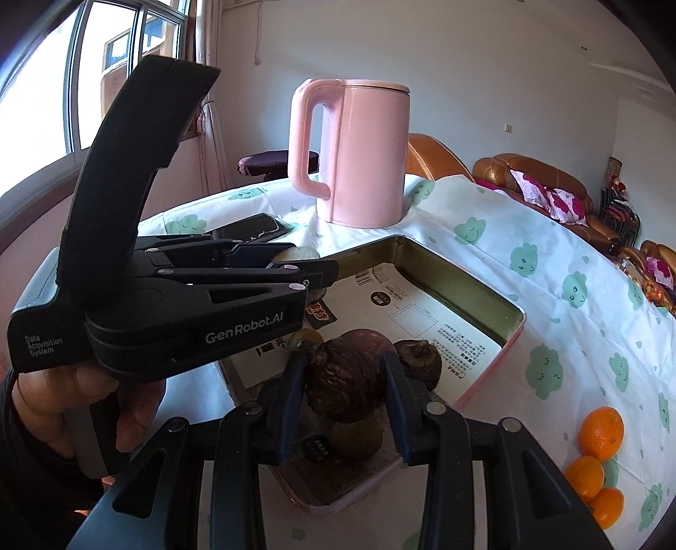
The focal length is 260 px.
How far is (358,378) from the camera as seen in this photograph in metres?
0.096

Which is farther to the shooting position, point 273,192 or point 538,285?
point 273,192

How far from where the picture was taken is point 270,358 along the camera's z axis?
0.597ft

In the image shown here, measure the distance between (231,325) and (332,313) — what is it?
14.8cm

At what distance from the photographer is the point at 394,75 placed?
5.442 ft

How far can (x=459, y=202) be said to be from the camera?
371 millimetres

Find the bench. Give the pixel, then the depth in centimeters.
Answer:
(271, 163), 154.6 centimeters

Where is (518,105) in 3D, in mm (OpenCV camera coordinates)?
(1900, -1992, 1737)

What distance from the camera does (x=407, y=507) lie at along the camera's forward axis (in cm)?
10.4

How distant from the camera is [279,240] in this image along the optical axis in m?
0.321

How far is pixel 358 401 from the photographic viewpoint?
0.306 feet

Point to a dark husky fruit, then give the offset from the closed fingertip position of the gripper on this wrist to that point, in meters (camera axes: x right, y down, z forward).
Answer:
(347,377), offset (0.001, -0.004, -0.034)

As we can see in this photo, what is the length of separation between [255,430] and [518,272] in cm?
35.8

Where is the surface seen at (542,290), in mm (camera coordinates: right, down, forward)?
(264, -1, 265)

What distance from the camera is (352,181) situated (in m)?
0.330

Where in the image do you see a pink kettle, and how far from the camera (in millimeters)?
(359,157), 309 millimeters

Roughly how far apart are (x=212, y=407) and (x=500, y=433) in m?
0.163

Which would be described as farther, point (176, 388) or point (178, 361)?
point (176, 388)

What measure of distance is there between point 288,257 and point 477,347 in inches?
6.60

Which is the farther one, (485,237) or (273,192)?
(273,192)
